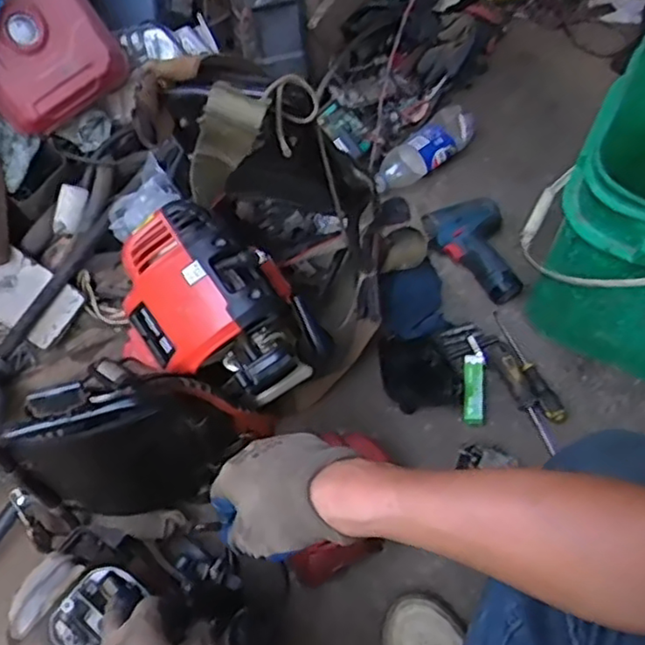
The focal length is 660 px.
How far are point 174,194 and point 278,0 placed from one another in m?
0.339

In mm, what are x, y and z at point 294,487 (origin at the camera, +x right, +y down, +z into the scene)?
(-19, 111, 438)

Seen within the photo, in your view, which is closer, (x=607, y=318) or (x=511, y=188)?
(x=607, y=318)

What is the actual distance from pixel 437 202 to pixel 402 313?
0.263 metres

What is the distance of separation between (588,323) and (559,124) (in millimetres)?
536

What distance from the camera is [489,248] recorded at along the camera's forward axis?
103.6cm

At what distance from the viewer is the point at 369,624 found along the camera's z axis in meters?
0.790

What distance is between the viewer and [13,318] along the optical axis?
94.9cm

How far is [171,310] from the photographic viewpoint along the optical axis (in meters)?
0.688

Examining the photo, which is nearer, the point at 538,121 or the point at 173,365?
the point at 173,365

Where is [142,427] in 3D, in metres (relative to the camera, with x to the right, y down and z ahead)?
(-0.180, 0.106, 0.655)

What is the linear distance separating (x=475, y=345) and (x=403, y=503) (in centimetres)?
58.9

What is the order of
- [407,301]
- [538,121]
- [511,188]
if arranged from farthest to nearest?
[538,121] → [511,188] → [407,301]

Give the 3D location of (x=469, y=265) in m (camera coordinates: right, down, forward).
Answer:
(0.229, -0.088, 1.032)

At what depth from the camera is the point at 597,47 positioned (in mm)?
1346

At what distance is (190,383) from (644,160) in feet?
2.630

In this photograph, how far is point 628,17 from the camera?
55.44 inches

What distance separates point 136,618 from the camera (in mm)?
449

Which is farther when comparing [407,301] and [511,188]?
[511,188]

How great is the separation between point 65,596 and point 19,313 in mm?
514

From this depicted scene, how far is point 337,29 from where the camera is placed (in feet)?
3.817

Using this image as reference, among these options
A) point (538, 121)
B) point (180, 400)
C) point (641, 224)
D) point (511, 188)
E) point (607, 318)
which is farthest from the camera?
point (538, 121)

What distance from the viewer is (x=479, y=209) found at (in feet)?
3.474
